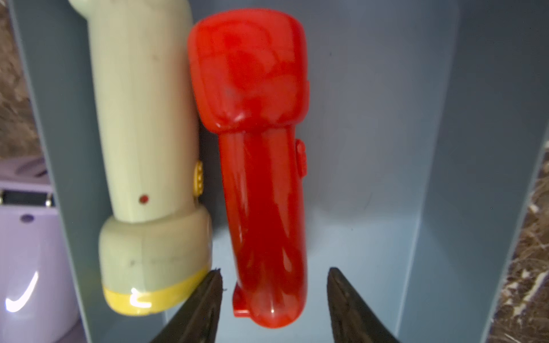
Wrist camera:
State the lateral offset of the red flashlight with respect to the gripper tips. (in centimetres)
left 0.9
Give me the depth of the red flashlight. (in centimetres) Leave out the unit.
6.3
For alignment with the red flashlight, how much vertical motion in the tool frame does the gripper need in centimetres?
up 9.4
